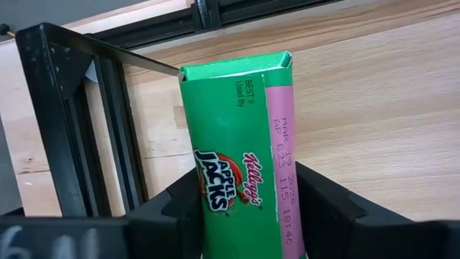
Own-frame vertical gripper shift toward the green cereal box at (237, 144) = Up
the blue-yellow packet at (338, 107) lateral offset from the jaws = No blue-yellow packet in view
